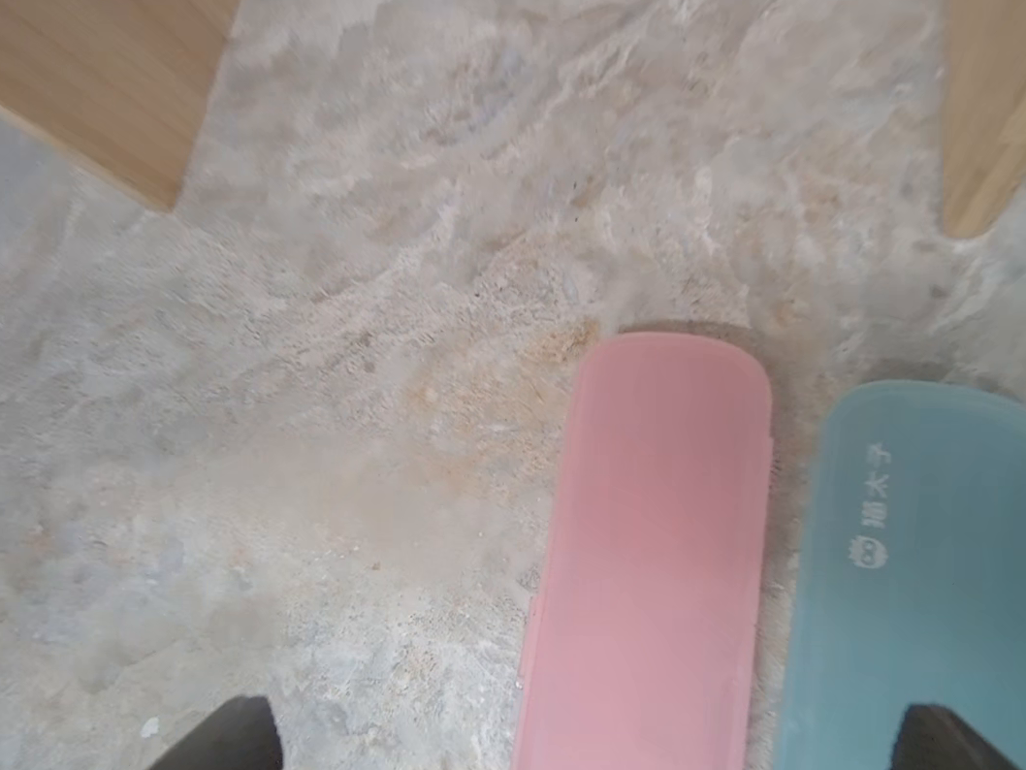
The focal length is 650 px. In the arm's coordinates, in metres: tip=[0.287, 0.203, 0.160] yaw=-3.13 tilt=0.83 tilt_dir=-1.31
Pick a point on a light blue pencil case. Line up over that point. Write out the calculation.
Light blue pencil case: pixel (930, 616)
Spot straight below the gripper: (693, 655)
Gap right in the image: about 0.075 m
Gap up in the image: about 0.013 m
Image right, in the arm's axes = (cos(yaw), sin(yaw)) = (cos(-3.13), sin(-3.13)) = (-1.000, -0.012)
Image up, in the arm's axes = (-sin(yaw), cos(yaw)) = (0.012, -1.000)
Move = gap right * image right + gap up * image up = 0.075 * (-1.000, -0.012) + 0.013 * (0.012, -1.000) = (-0.075, -0.014) m
Goal = tip + move = (0.287, 0.203) + (-0.075, -0.014) = (0.212, 0.189) m
Distance to move = sqrt((-0.075)^2 + (-0.014)^2) = 0.076 m
Lined up before moving (within 0.02 m)? 0.076 >= 0.02, so no
